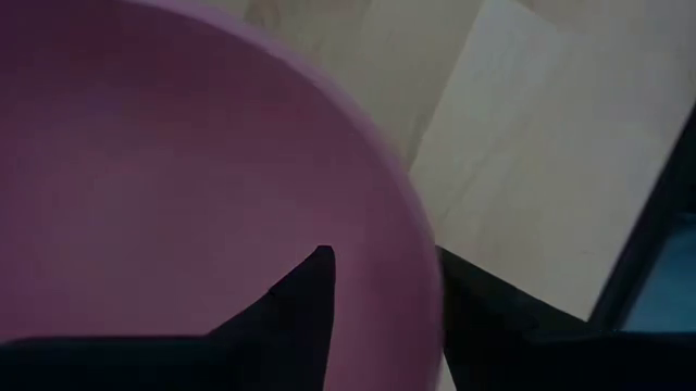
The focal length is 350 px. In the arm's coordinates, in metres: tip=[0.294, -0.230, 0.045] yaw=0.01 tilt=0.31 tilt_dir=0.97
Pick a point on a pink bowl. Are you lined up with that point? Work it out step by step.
Pink bowl: pixel (197, 163)
Where the gripper would land: (354, 232)
Offset right in the image ~ -0.064 m
Offset up in the image ~ 0.031 m
Image right, in the arm's axes = (cos(yaw), sin(yaw)) = (cos(0.01), sin(0.01)) = (1.000, 0.010)
Image up, in the arm's axes = (-sin(yaw), cos(yaw)) = (-0.010, 1.000)
Move = offset right * image right + offset up * image up = -0.064 * (1.000, 0.010) + 0.031 * (-0.010, 1.000) = (-0.064, 0.030) m
Goal = tip + move = (0.294, -0.230) + (-0.064, 0.030) = (0.230, -0.200) m
Distance to move = sqrt((-0.064)**2 + 0.030**2) = 0.071 m
Lined up (within 0.02 m)? 0.071 >= 0.02, so no
